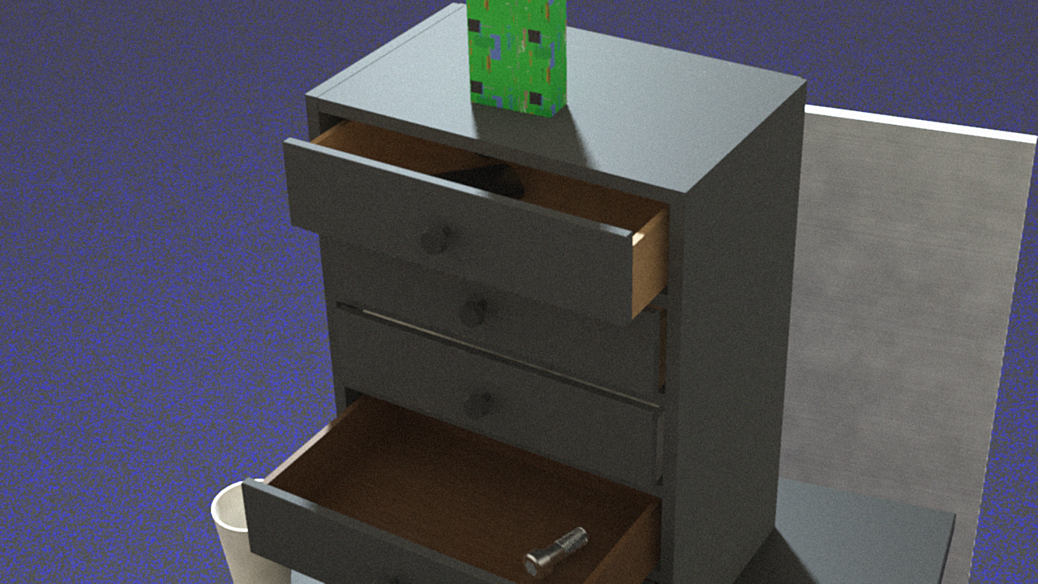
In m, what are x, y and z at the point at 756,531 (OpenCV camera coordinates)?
(0.274, 0.277, 1.958)

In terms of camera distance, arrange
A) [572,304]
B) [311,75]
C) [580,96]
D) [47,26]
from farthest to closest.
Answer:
[47,26]
[311,75]
[580,96]
[572,304]

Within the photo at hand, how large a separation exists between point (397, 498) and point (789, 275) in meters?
0.493

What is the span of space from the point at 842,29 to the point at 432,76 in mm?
4041

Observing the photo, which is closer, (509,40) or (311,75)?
(509,40)

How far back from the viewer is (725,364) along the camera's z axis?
1.721 m

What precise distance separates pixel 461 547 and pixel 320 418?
2.029 m

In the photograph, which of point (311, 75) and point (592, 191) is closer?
point (592, 191)

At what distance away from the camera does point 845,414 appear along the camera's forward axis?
243.6 centimetres

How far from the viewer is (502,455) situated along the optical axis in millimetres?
1931

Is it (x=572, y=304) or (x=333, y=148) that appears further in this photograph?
(x=333, y=148)

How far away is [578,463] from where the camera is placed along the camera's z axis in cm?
173.2

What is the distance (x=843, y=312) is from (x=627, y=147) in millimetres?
850

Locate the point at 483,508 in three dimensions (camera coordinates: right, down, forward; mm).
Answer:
(-39, 236, 1852)

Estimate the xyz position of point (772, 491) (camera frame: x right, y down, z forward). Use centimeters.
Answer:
(29.5, 23.3, 197.2)

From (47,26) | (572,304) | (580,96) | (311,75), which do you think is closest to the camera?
(572,304)

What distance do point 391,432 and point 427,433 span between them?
0.139 ft

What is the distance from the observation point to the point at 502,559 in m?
1.780

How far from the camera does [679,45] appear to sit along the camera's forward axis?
5.485 metres

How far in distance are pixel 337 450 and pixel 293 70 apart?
3656 mm

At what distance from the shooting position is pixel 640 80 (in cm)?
171.8

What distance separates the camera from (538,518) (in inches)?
72.22

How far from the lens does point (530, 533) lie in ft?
5.952
